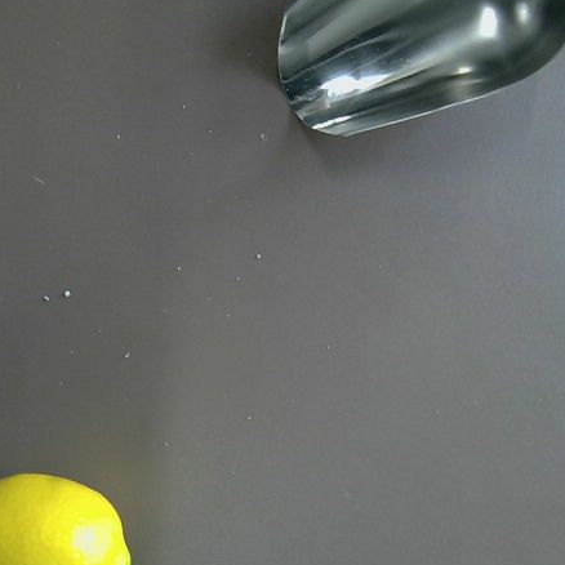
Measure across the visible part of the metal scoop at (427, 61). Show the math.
True size ≈ 13.4 cm
Opposite edges: (277, 61), (550, 61)
Size in the image = 550 − 277 = 273 px
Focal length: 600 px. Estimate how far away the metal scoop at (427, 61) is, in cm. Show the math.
Depth = focal length × true size / size in the image = 600 × 13.4 / 273 = 29.5 cm
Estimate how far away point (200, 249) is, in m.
0.323
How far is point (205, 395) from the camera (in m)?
0.327
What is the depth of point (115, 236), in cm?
32.1
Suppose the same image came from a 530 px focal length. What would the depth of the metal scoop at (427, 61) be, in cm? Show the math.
Depth = focal length × true size / size in the image = 530 × 13.4 / 273 = 26.0 cm
